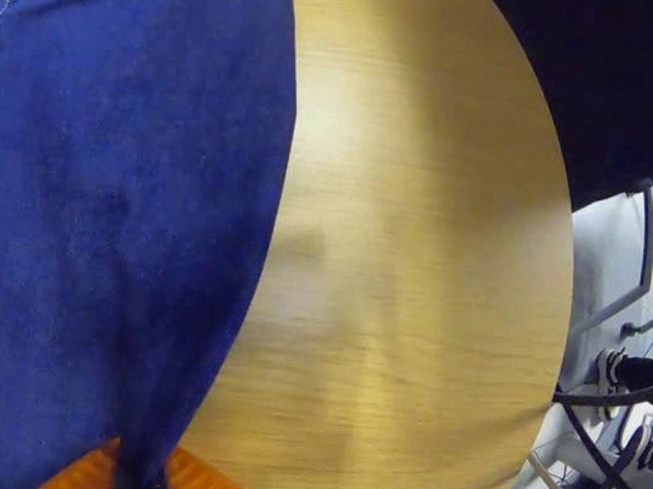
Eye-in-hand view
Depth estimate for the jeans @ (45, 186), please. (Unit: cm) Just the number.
11.6
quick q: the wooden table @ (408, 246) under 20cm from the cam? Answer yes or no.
yes
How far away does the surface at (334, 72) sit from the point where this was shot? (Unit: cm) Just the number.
15.0
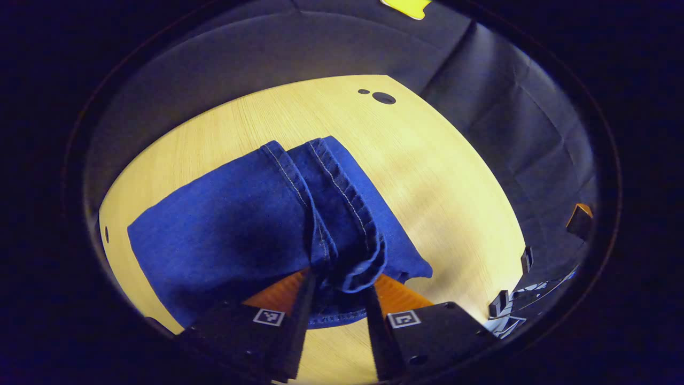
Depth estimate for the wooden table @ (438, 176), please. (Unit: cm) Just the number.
24.7
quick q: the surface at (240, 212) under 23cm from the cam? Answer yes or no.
yes
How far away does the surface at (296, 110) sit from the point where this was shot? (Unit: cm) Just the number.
23.7
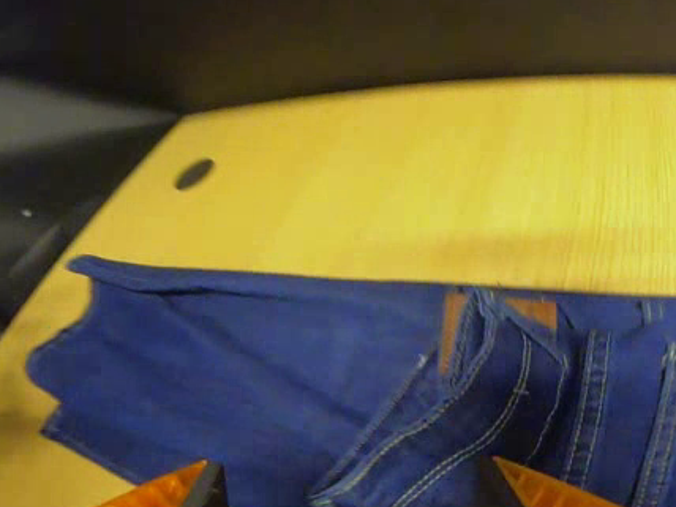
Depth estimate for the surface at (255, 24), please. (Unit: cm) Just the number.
43.8
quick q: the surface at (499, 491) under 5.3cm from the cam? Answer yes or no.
no
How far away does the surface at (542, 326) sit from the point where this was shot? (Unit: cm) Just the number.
23.2
